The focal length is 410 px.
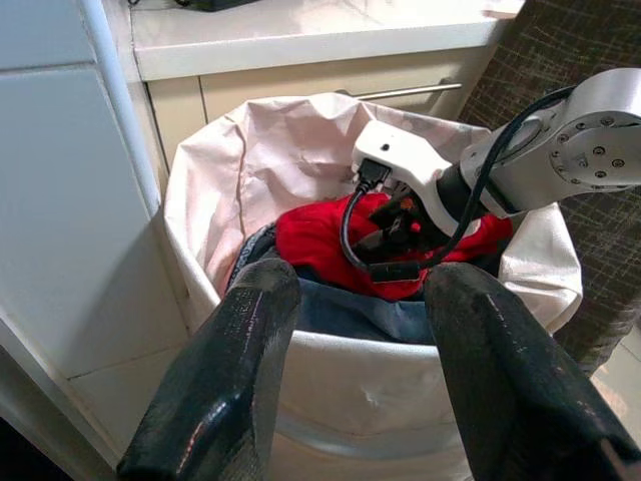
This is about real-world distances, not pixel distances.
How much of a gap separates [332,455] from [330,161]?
0.345 metres

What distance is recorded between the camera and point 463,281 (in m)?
0.086

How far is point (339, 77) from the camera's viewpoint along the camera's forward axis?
54.2 centimetres

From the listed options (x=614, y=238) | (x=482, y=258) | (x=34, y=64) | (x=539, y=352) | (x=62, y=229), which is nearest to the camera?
(x=539, y=352)

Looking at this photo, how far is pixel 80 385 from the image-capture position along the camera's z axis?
39.3 cm

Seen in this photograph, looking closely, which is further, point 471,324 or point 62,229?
point 62,229

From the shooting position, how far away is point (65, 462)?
0.464m

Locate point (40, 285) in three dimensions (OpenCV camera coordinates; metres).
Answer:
(-0.215, 0.033, 0.306)

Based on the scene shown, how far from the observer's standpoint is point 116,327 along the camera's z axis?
1.190 feet

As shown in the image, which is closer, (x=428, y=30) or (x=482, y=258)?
(x=482, y=258)

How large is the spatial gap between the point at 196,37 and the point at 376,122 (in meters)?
0.278

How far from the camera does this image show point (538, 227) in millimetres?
335

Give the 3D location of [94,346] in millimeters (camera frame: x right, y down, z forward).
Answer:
(-208, 95, 367)

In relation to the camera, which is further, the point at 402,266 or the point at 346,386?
the point at 402,266

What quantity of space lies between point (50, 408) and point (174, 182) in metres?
0.265

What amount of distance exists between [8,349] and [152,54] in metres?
0.321

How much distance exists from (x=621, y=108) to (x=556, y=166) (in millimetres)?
43

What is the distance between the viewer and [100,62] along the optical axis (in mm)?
231

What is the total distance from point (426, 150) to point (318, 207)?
0.424ft

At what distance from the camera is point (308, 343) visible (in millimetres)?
223

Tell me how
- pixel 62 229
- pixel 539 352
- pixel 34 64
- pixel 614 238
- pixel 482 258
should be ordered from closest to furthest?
pixel 539 352
pixel 34 64
pixel 62 229
pixel 482 258
pixel 614 238

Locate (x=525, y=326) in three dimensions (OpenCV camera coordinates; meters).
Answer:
(0.033, 0.014, 0.067)

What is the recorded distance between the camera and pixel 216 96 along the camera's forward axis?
501 mm
